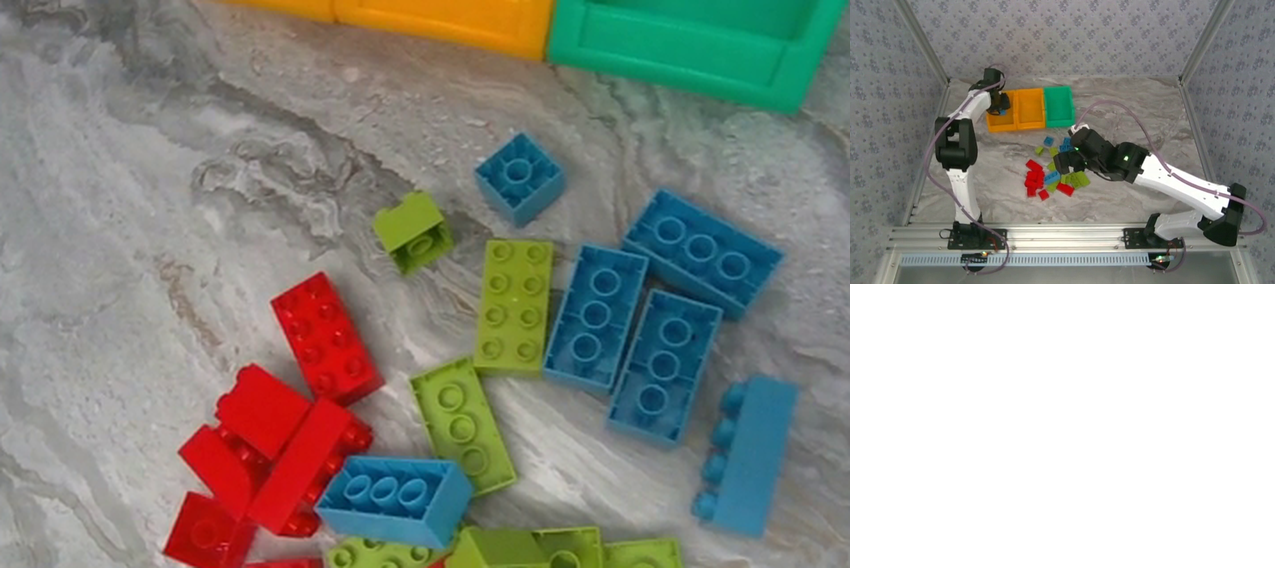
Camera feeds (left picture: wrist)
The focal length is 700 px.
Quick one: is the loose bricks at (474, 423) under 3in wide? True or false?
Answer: True
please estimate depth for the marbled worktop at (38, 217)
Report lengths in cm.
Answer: Roughly 42.1cm
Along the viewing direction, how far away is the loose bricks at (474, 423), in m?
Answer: Roughly 0.320m
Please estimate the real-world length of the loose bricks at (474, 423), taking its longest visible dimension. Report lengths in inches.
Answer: Roughly 2.5in
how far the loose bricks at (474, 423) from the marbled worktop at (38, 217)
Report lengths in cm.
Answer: Roughly 30.3cm
